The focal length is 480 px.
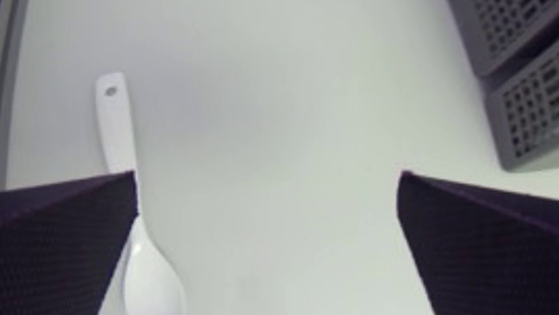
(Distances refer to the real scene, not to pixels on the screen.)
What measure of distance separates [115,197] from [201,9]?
7.17 inches

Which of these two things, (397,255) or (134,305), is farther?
(397,255)

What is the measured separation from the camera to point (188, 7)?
252mm

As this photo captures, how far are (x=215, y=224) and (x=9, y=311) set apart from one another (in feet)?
0.54

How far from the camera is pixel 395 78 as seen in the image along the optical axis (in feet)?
0.86

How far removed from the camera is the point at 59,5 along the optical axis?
0.778 ft

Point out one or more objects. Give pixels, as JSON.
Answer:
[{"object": "white spoon", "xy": [138, 240]}]

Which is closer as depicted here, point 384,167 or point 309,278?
point 309,278

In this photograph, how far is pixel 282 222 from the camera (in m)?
0.23

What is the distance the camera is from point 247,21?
256 millimetres

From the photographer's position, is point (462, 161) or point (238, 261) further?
point (462, 161)

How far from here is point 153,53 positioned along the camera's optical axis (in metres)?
0.24

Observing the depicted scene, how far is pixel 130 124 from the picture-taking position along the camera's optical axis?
0.743 feet

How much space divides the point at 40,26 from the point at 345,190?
0.611 feet

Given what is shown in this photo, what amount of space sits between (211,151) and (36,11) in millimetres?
128

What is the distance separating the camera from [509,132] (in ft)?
0.82

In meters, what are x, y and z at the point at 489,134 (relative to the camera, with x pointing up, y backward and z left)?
(0.010, -0.265, -0.125)

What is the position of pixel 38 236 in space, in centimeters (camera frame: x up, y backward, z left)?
(-1.4, -6.6, 3.7)
